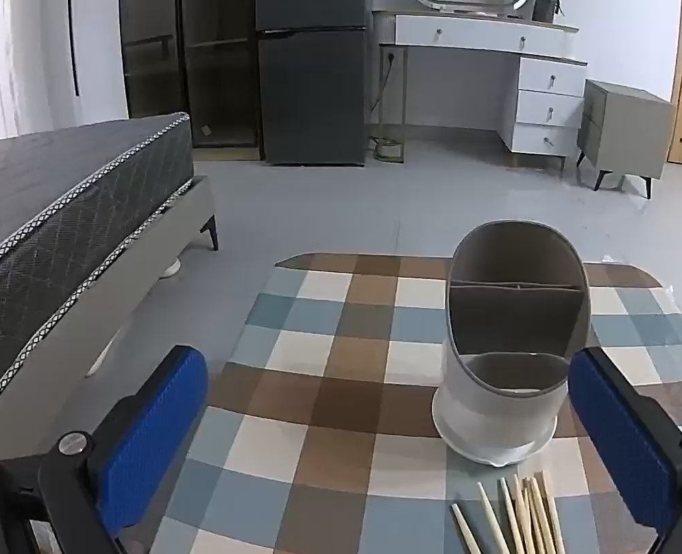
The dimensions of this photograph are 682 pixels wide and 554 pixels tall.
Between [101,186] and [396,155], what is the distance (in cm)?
153.7

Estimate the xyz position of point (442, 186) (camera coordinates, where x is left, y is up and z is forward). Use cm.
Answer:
(-42.2, 37.5, 170.2)

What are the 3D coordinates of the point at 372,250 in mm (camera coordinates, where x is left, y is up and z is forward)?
(-96, 80, 1289)

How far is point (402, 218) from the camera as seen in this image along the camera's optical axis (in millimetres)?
1468

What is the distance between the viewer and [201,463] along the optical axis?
0.334 metres

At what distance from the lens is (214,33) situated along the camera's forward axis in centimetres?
169.5

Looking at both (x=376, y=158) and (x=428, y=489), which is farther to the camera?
(x=376, y=158)

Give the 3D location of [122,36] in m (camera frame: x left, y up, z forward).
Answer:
(1.193, 1.205, 1.738)

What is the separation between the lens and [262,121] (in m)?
1.822

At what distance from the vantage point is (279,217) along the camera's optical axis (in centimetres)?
150.0

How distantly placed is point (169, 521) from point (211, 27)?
2008 mm

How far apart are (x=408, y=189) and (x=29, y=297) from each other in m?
1.425

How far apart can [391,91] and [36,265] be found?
1.940 meters

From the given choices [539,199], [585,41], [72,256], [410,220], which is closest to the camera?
[72,256]

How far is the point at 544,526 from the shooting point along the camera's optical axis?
25.9 centimetres

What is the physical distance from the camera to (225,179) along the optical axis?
181.4 cm

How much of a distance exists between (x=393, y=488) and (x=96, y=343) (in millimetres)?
689

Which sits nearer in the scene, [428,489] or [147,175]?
[428,489]

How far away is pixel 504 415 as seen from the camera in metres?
0.273

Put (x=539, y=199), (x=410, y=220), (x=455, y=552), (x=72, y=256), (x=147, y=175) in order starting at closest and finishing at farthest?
(x=455, y=552)
(x=72, y=256)
(x=147, y=175)
(x=410, y=220)
(x=539, y=199)

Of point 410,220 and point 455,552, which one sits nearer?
point 455,552

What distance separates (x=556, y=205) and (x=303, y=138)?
3.765 ft

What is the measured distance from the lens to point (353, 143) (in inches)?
72.74
